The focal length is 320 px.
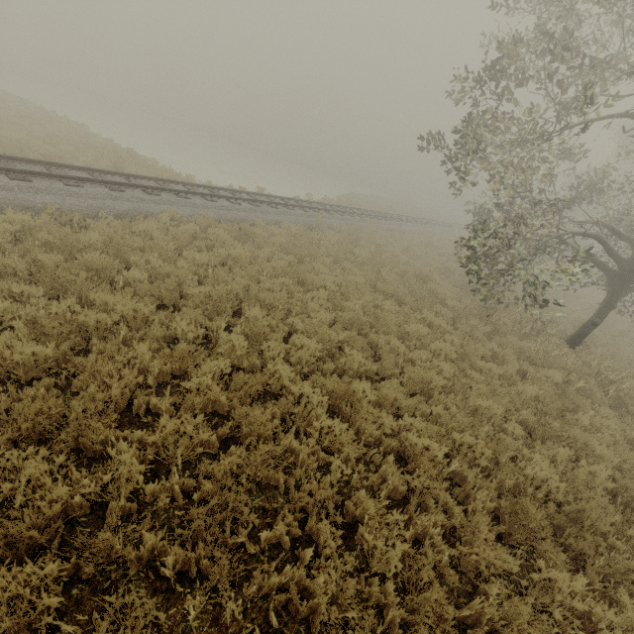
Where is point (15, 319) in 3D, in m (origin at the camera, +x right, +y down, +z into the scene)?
(-4.86, 0.04, 5.11)

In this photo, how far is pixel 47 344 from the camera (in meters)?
4.35

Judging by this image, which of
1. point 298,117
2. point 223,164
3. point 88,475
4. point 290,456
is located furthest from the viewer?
point 298,117

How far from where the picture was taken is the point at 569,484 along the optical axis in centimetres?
520

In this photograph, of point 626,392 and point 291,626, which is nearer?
point 291,626

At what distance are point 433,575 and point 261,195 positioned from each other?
58.3 ft

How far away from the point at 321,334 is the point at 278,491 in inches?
136

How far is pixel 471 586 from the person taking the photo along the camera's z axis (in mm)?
3656

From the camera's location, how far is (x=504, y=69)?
8945mm

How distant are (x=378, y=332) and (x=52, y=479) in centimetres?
655

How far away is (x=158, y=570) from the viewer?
303cm

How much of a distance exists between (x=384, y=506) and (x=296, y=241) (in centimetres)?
1083

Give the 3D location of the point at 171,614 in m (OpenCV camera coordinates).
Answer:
(-1.28, 2.62, 2.79)

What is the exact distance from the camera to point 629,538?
4703 mm

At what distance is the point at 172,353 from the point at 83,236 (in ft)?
13.9

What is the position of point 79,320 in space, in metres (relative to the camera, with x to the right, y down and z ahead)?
(-3.71, 0.05, 4.96)

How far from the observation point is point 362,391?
227 inches

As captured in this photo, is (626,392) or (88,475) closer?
(88,475)

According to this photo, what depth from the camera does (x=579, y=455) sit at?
6156 mm

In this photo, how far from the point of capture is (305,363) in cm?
645

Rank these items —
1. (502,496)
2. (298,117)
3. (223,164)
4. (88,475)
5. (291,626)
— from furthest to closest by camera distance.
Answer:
1. (298,117)
2. (223,164)
3. (502,496)
4. (88,475)
5. (291,626)

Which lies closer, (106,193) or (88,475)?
(88,475)
